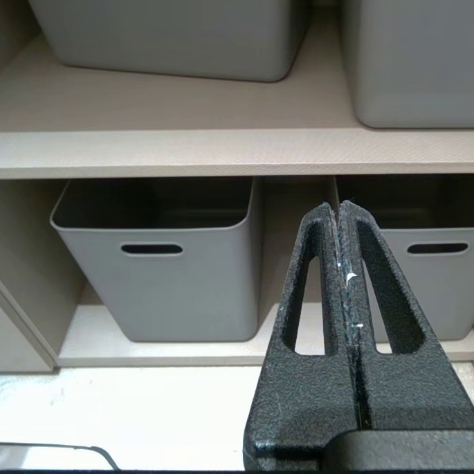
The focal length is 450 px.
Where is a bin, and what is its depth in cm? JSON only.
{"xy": [160, 235], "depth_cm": 56.5}
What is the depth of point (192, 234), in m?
0.564
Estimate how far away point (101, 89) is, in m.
0.576
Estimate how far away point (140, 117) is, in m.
0.532
